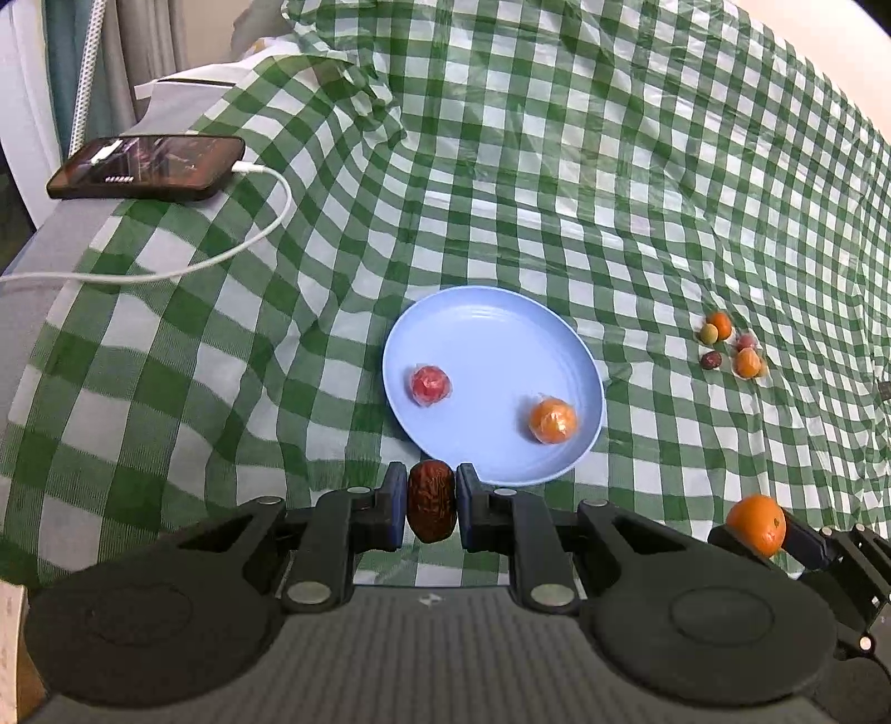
1. Would a ruler show the wrapped orange fruit at column 553, row 420 as wider than 6 cm? Format: JSON
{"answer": false}
2. Would a ruler show the wrapped red fruit at column 430, row 386 as wider than 5.1 cm? Format: JSON
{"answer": false}
3. How far apart are the dark red date at column 432, row 500 and the wrapped orange fruit at column 553, row 420 in real space, point to point, in cm? Format: JSON
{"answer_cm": 22}
4. What's the distance from my viewpoint to the phone at column 148, row 167, in cm? Format: JSON
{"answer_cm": 21}
5. Is the wrapped red fruit at column 430, row 386 or is the light blue plate at column 490, row 334 the farther one from the camera? Format: JSON
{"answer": "light blue plate"}
6. Which one's nearer, the wrapped orange fruit at column 553, row 420 or the dark red date at column 432, row 500? Format: JSON
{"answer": "dark red date"}
